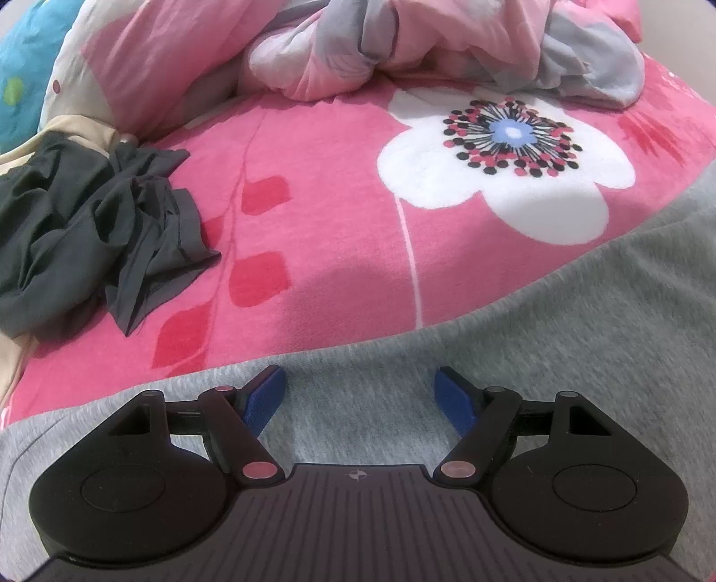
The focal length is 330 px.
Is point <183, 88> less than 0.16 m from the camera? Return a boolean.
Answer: false
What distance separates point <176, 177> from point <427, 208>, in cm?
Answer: 27.5 cm
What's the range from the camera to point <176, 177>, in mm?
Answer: 316 mm
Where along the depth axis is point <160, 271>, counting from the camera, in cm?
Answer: 22.4 cm
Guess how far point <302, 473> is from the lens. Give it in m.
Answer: 0.061 m
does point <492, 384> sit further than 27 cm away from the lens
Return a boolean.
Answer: false
